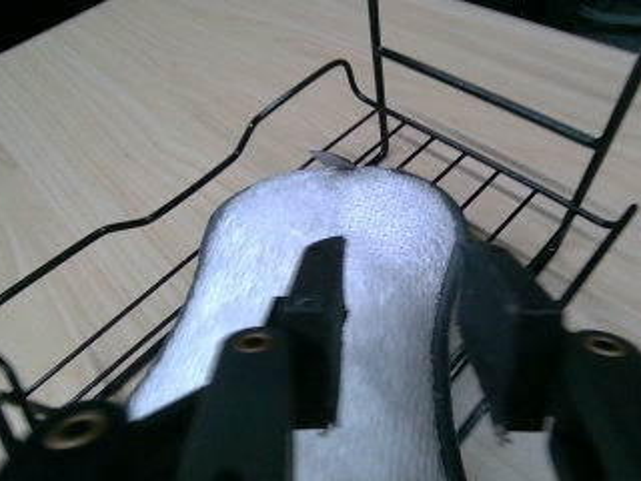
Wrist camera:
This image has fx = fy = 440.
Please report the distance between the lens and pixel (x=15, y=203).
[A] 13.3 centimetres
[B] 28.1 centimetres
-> [B]
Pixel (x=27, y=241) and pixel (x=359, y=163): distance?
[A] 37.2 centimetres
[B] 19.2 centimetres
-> [B]
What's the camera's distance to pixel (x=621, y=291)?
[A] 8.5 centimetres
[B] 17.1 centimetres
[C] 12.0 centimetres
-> [B]
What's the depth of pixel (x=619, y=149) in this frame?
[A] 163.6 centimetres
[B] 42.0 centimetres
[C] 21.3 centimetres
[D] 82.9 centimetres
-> [C]
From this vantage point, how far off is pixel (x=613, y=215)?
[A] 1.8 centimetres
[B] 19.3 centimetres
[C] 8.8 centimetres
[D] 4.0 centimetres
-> [B]
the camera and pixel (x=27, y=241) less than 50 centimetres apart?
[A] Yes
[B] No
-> [A]
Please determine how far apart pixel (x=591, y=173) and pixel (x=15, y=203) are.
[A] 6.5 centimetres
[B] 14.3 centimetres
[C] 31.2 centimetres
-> [C]
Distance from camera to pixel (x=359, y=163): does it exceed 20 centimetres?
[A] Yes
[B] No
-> [A]
